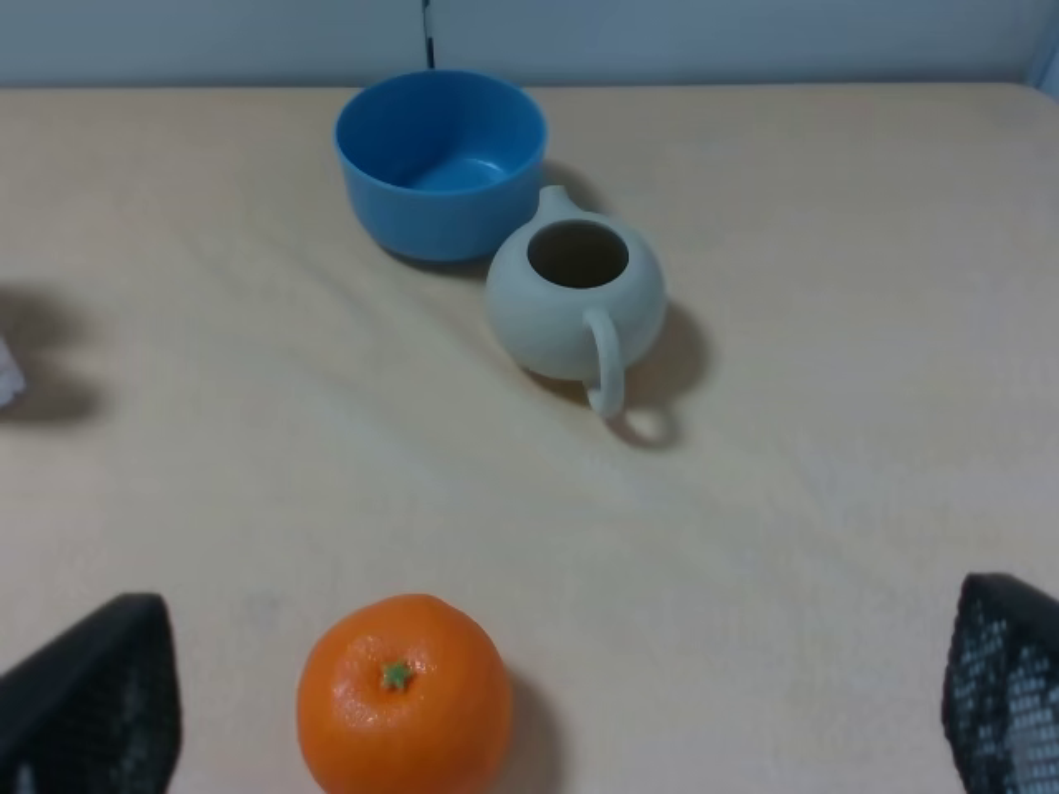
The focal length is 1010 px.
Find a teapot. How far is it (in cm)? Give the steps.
Pixel: (573, 296)
Edge pixels: (500, 249), (651, 345)
Span in pixels = √((651 − 500)² + (345 − 249)²) = 179 px
Real span ≈ 8.6 cm
Depth = focal length × real span ÷ span in pixels = 1010 × 8.6 ÷ 179 = 48.5 cm
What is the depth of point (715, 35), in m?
0.668
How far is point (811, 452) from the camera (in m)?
0.480
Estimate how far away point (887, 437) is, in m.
0.487
